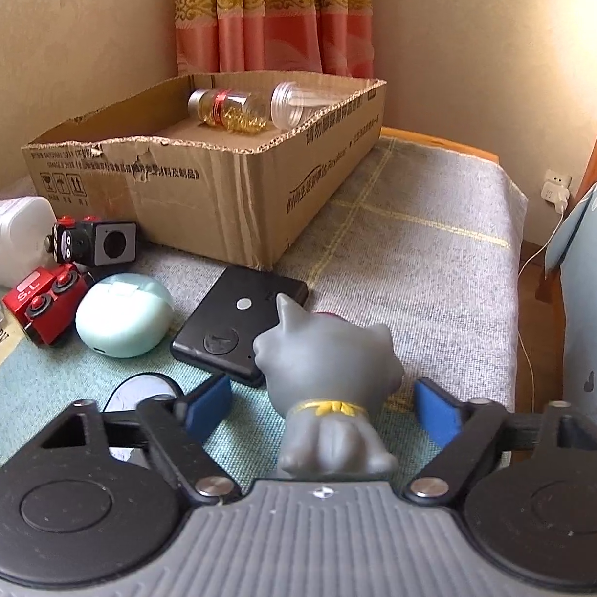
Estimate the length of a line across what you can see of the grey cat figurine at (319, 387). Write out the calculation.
Physical size: about 4.2 cm
Edges: (267, 384), (392, 393)
Size in pixels = sqrt((392 - 267)^2 + (393 - 384)^2) = 125 px
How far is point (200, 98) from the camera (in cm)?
34.3
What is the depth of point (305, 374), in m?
0.109
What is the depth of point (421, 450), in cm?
13.9
